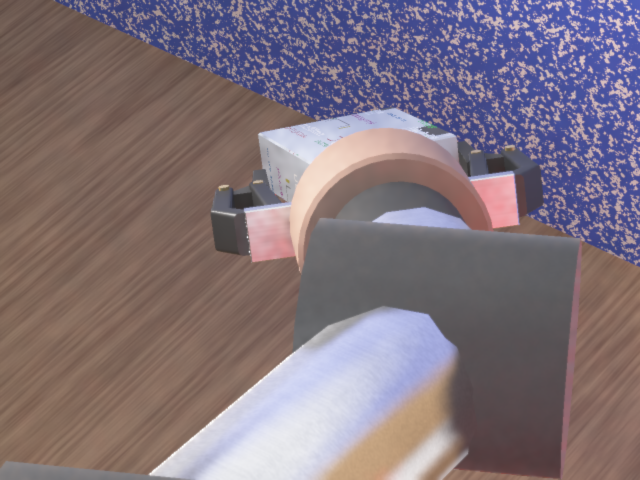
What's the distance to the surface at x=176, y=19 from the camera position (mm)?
1229

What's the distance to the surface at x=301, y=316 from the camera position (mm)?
683

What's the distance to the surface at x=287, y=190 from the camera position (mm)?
978

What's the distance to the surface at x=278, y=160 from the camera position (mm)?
982

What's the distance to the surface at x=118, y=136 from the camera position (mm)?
1199

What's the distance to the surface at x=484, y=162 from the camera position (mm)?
912

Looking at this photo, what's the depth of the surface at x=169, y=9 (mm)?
1228

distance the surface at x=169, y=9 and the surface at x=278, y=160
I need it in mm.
272

